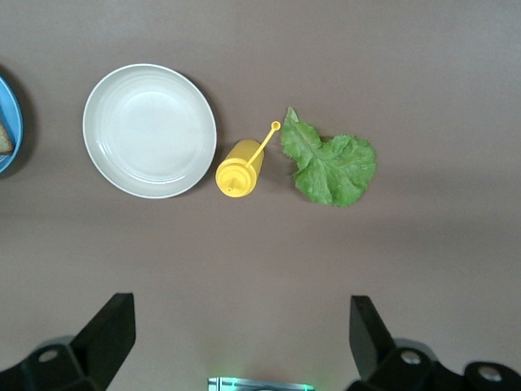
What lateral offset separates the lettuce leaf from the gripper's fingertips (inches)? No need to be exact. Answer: About 4 inches to the right, I think.
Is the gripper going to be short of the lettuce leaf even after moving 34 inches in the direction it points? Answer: no
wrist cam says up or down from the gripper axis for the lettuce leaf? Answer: Head up to aim at the lettuce leaf.
